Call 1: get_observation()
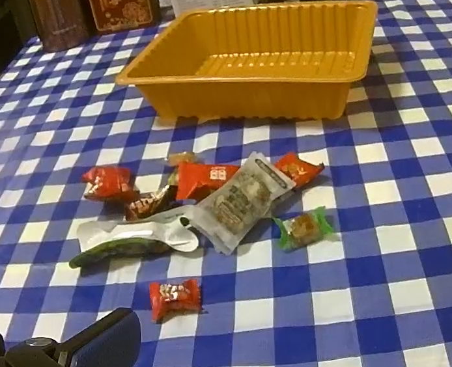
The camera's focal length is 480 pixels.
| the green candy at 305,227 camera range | 37 cm |
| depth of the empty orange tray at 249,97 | 51 cm |
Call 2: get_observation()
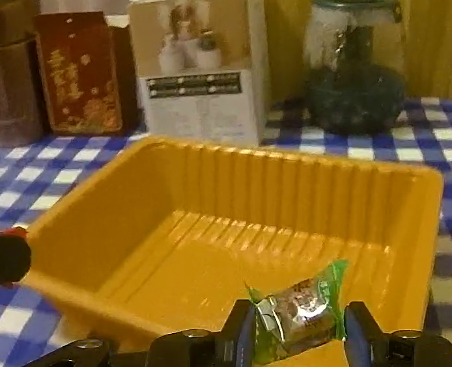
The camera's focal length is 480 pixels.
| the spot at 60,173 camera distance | 56 cm |
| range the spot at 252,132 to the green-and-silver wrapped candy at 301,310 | 43 cm |
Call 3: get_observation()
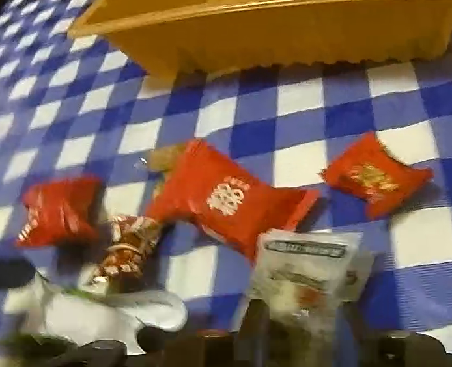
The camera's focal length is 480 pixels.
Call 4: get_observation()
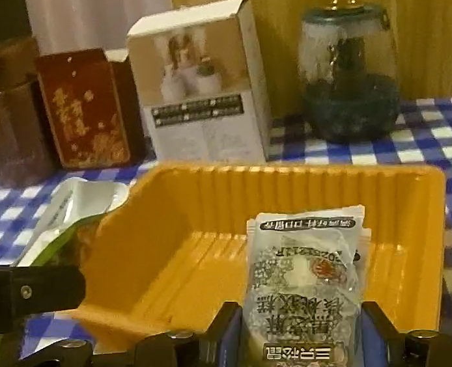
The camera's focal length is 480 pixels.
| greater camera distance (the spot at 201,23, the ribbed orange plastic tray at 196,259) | the spot at 201,23 |
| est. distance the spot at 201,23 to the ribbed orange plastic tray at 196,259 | 25 cm |
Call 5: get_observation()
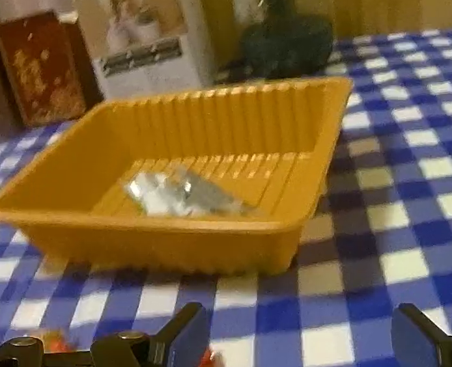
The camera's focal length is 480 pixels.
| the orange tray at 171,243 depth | 32 cm |
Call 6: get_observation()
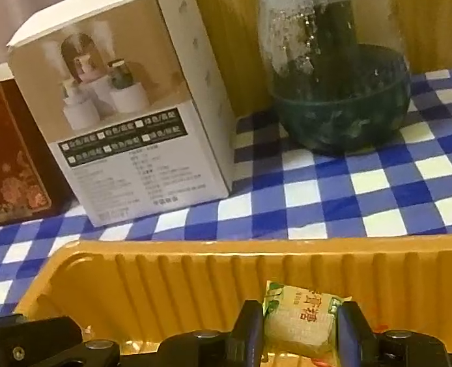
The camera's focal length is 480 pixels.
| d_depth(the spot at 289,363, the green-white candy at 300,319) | 12 cm |
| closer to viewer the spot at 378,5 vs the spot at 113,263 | the spot at 113,263 |
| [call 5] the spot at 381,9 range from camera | 69 cm |
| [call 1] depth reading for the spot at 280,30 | 63 cm |
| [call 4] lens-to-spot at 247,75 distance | 54 cm |
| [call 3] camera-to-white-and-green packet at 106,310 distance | 21 cm |
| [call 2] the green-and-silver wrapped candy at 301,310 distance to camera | 14 cm |
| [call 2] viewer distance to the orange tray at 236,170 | 42 cm |
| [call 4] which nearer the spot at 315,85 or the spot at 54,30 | the spot at 315,85 |
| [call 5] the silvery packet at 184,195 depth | 38 cm |
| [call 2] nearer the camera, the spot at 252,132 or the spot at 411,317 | the spot at 411,317 |
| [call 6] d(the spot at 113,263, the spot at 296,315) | 17 cm |
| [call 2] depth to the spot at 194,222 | 44 cm |
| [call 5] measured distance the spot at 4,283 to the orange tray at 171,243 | 18 cm |
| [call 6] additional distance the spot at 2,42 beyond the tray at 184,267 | 108 cm |
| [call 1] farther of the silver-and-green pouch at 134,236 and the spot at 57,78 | the spot at 57,78 |
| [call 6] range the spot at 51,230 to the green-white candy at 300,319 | 37 cm |
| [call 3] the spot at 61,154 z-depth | 34 cm |
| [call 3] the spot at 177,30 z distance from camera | 30 cm |
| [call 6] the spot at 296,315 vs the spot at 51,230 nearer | the spot at 296,315 |
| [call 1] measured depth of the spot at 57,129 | 61 cm |
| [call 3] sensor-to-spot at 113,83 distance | 38 cm |
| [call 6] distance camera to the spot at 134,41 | 34 cm |
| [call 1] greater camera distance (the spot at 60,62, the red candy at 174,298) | the spot at 60,62 |
